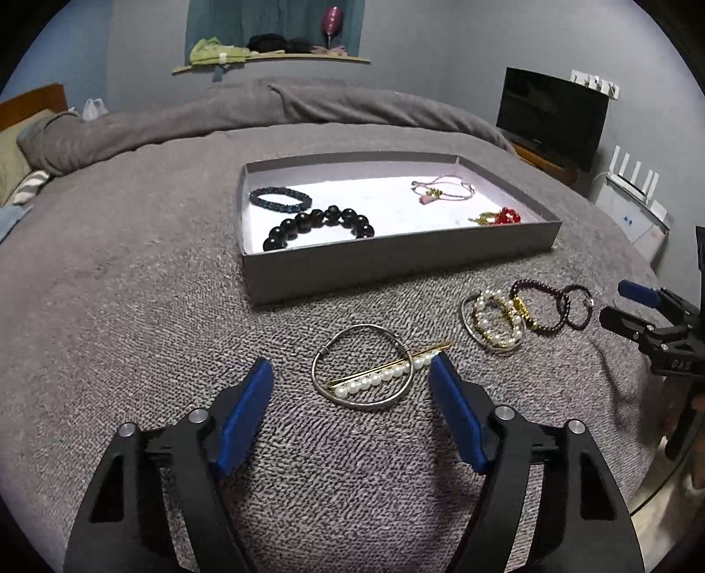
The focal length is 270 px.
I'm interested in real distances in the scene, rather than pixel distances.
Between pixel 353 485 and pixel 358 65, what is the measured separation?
2.555 m

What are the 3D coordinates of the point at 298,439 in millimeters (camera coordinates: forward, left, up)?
(100, 22, -62)

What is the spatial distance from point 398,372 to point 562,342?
139 mm

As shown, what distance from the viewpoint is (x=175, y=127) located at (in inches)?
21.14

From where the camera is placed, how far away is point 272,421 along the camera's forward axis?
103 millimetres

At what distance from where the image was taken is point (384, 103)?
2.148 ft

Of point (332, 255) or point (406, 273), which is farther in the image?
point (406, 273)

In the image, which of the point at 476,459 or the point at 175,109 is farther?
the point at 175,109

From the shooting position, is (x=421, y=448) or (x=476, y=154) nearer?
(x=421, y=448)

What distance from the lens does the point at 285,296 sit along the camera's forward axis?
0.500 ft

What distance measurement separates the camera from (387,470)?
0.316 ft

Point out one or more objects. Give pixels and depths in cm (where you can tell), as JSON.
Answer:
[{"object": "silver bangle", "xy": [361, 374]}, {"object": "black bead bracelet", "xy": [317, 223]}, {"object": "grey blanket", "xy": [132, 273], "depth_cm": 17.0}, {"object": "grey tray", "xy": [397, 260], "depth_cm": 16.2}, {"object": "pearl hair pin", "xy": [387, 374], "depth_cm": 12.3}]

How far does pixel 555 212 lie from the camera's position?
1.024 ft

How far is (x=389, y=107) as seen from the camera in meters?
0.659

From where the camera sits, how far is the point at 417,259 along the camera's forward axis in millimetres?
168

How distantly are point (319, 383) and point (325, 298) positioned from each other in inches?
2.14

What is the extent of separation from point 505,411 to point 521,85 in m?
1.789

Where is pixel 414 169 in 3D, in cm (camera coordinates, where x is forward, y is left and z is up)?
(32.8, -8.2, 16.1)
